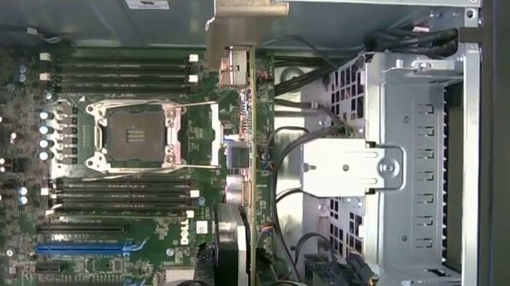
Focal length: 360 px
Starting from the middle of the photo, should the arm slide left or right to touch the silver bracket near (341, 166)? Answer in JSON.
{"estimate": "right"}
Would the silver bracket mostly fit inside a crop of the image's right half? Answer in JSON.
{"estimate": "yes"}
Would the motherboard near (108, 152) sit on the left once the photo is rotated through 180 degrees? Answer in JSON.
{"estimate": "no"}
